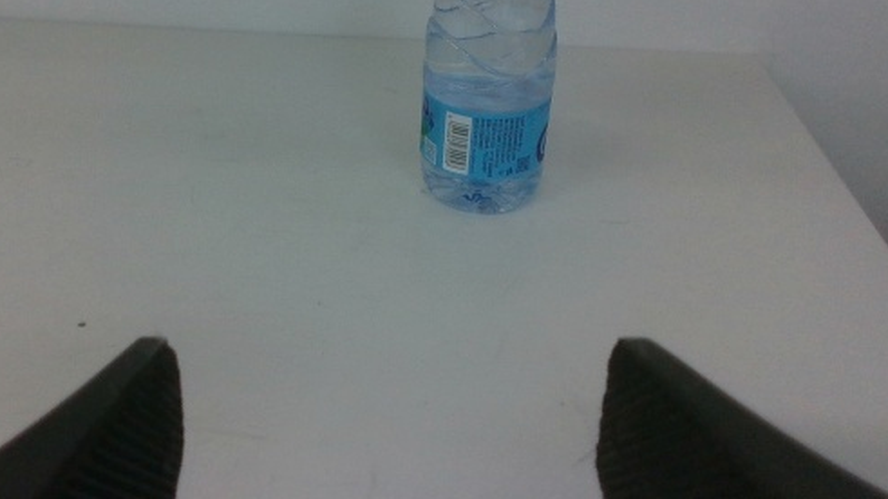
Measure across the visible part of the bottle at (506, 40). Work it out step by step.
Actual span ≈ 6.1 cm
Opposite edges: (428, 34), (556, 45)
Span in pixels = sqrt((556 - 428)^2 + (45 - 34)^2) = 128 px
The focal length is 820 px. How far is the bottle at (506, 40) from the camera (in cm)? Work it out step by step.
Depth = focal length * actual span / span in pixels = 820 * 6.1 / 128 = 39.1 cm
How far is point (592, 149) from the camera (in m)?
0.49
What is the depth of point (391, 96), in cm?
55.5
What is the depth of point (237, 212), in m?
0.43
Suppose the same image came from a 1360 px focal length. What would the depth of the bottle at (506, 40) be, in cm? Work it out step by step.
Depth = focal length * actual span / span in pixels = 1360 * 6.1 / 128 = 64.8 cm
